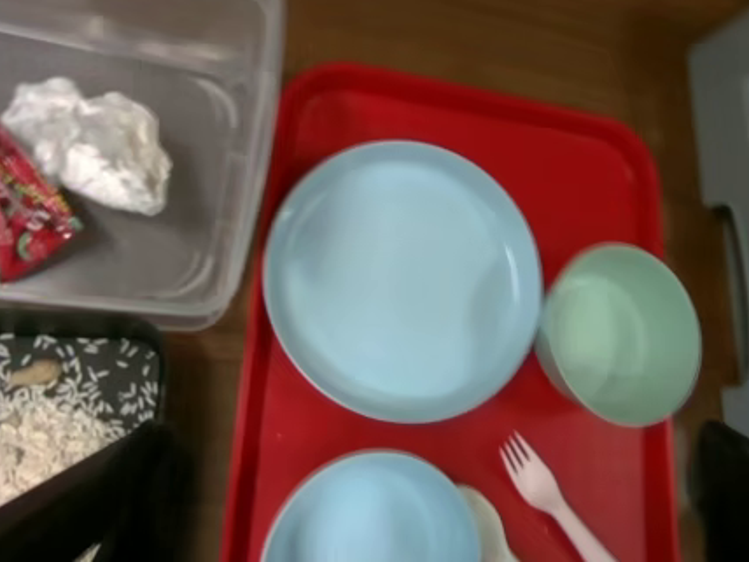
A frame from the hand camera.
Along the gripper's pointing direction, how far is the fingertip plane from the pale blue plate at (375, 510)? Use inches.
roughly 6.6 inches
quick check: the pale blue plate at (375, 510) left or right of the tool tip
left
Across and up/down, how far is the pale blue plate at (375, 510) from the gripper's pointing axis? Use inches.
left: 1.5 inches, down: 8.8 inches
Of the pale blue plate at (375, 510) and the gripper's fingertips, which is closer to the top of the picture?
the gripper's fingertips
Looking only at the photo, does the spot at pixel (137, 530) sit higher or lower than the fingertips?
lower
